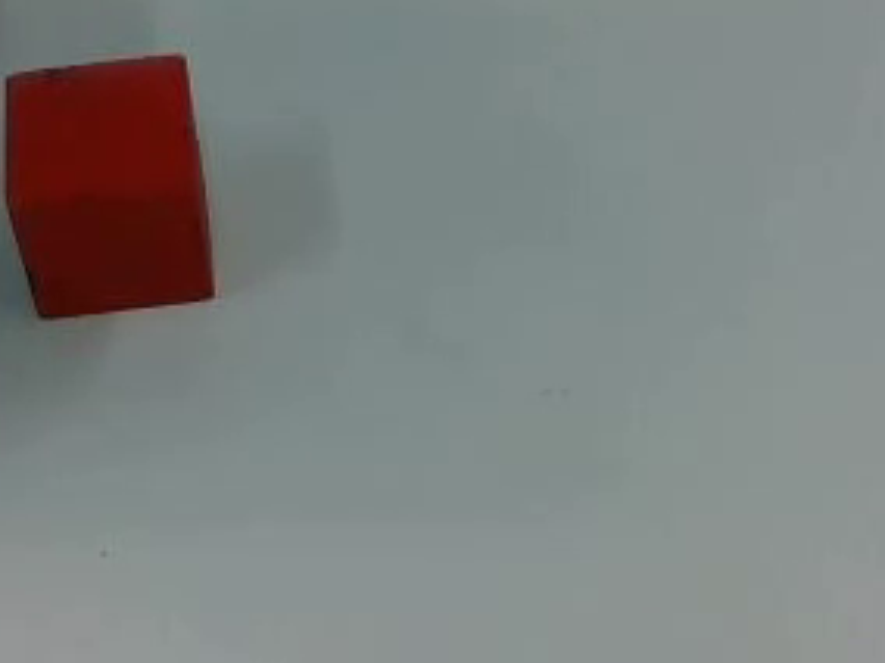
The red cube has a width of 5 centimetres.
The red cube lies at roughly 48 centimetres from the camera.
